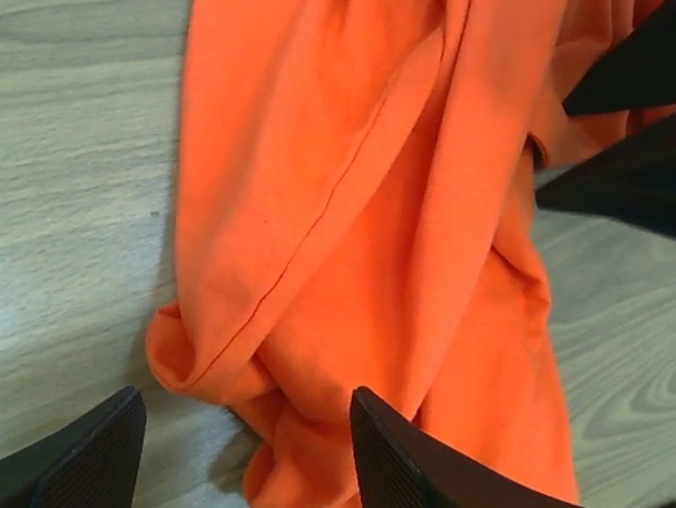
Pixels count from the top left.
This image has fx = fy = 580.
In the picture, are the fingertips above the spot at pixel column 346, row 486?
yes
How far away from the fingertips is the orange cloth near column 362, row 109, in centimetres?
10.6
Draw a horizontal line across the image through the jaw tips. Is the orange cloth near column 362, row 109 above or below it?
above
